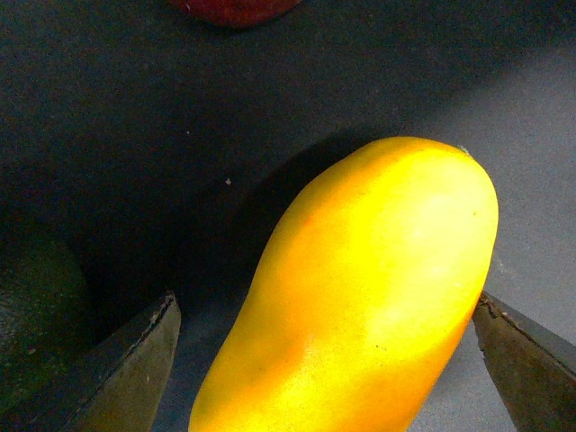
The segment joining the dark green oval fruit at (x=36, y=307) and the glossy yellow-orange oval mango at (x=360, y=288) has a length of 9 cm.
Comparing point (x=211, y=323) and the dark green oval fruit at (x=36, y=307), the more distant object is point (x=211, y=323).
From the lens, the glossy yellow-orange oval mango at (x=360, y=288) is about 9 cm away.
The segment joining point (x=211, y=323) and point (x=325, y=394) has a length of 6 cm.
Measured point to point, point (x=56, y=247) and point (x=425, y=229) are 11 cm apart.
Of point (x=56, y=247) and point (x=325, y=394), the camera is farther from point (x=56, y=247).
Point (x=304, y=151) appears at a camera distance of 14 cm.
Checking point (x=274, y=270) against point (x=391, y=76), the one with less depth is point (x=274, y=270).
